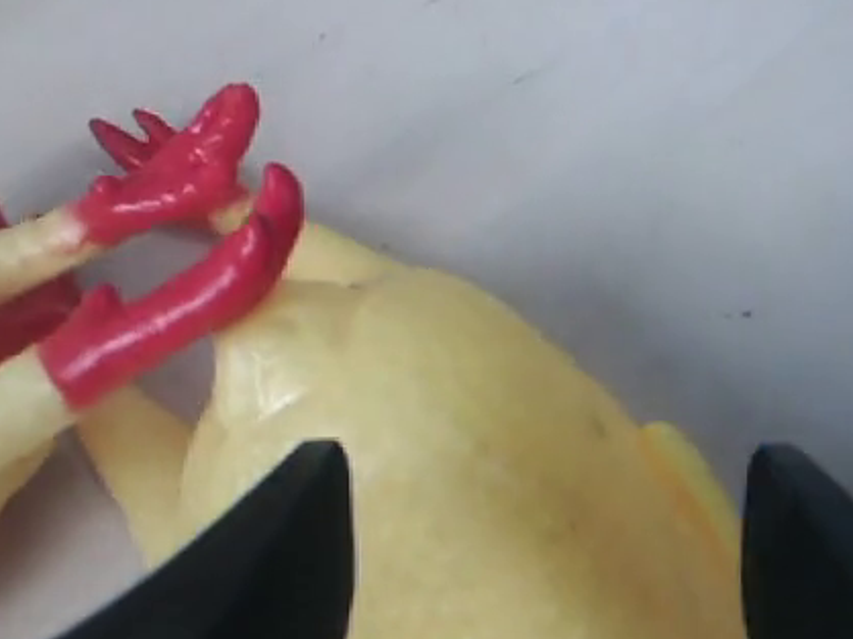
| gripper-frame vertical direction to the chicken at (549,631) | down |
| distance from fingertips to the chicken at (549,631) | 1.7 in |
